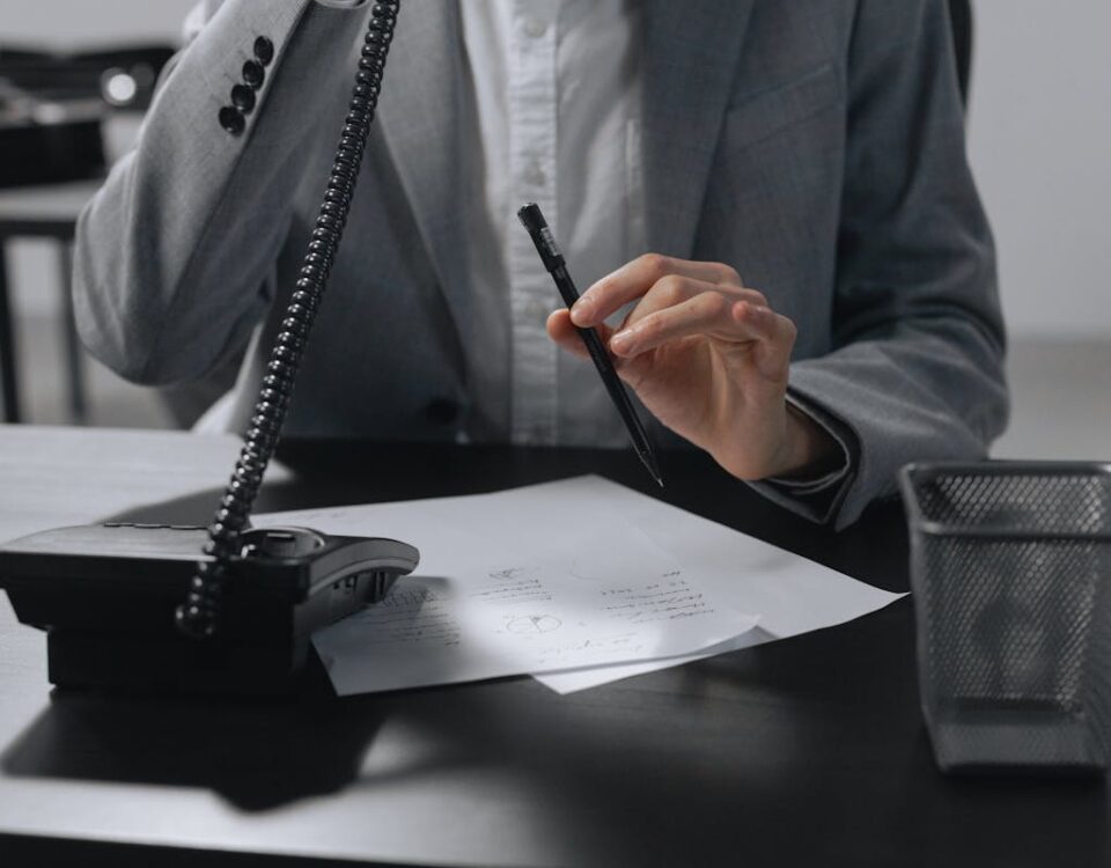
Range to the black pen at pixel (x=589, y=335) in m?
0.949 m
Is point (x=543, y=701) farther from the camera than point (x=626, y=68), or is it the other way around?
point (x=626, y=68)
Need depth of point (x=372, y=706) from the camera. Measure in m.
0.806 m
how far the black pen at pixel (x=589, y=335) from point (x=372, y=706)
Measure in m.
0.223 m
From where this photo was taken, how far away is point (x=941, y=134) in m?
1.201 m
